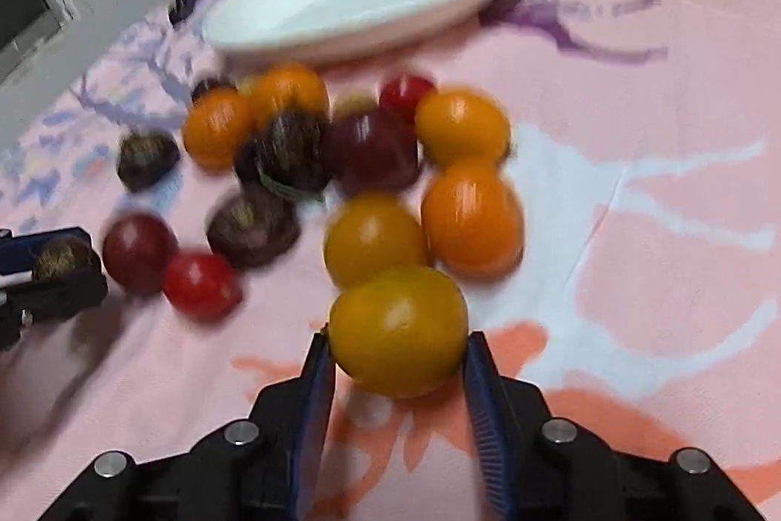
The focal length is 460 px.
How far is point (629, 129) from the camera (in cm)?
18.5
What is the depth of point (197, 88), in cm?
25.9
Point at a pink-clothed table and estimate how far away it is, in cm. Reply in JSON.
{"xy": [742, 266], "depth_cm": 13.0}
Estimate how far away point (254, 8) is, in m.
0.363
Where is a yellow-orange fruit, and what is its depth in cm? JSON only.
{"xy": [400, 329], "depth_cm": 10.8}
